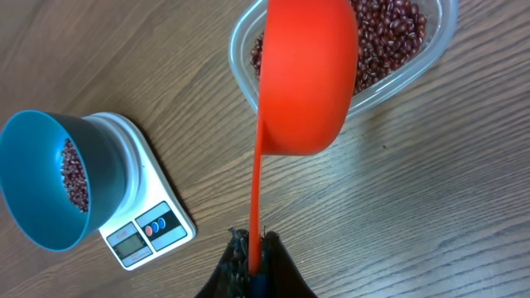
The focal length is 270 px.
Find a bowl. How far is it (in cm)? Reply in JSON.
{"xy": [55, 226], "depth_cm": 34.9}
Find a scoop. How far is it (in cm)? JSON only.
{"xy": [310, 36], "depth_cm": 8.8}
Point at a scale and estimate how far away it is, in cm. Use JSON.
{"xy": [150, 227], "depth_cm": 36.7}
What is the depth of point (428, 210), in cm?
25.5
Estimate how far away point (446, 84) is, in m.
0.24
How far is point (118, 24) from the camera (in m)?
0.37
